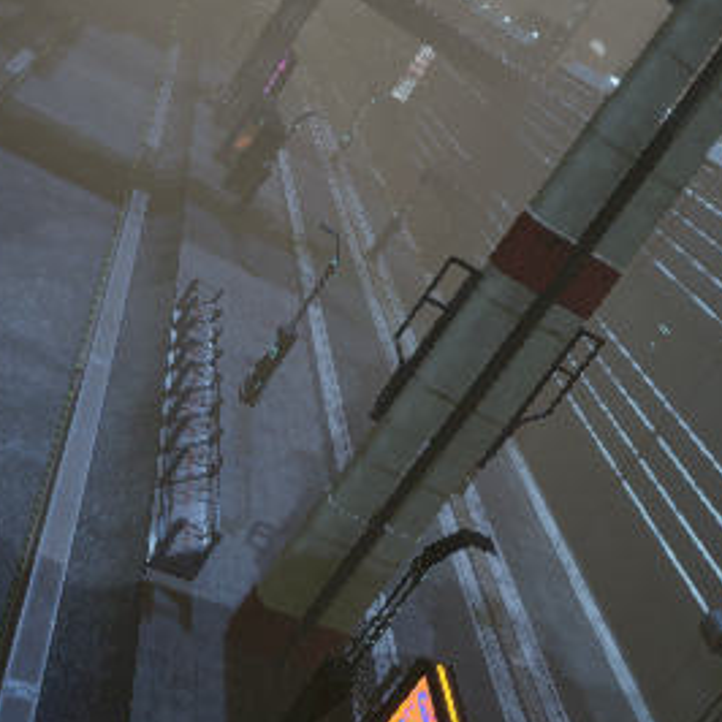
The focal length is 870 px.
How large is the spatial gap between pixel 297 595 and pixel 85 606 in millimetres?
4080

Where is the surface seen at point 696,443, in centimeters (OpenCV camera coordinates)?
(1034, 235, 2678)

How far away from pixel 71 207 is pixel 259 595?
19.3 meters

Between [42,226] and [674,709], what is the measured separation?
78.6 feet

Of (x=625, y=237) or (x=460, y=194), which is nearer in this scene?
(x=625, y=237)

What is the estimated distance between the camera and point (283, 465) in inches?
964

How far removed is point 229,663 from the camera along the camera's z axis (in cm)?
1813

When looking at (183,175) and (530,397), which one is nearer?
(530,397)

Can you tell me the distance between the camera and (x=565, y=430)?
108ft

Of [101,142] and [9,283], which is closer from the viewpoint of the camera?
[9,283]

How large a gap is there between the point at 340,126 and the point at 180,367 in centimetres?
4764

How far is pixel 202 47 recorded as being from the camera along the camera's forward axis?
62420 mm

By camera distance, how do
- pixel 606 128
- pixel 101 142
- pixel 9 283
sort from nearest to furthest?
pixel 606 128 → pixel 9 283 → pixel 101 142

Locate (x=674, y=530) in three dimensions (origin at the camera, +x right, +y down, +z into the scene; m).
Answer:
(9.37, 4.78, 26.42)

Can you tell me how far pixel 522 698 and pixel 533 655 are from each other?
186 centimetres

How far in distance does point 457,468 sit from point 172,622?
613 cm

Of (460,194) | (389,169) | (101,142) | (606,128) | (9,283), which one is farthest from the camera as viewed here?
(389,169)

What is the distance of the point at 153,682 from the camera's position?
16.8 m

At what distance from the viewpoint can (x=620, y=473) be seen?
29.4 m

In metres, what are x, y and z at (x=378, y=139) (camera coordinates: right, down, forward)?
(1.48, -17.59, 66.20)

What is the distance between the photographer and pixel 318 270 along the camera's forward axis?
38.2 meters

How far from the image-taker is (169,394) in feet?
78.0

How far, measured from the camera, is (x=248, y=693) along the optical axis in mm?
17832
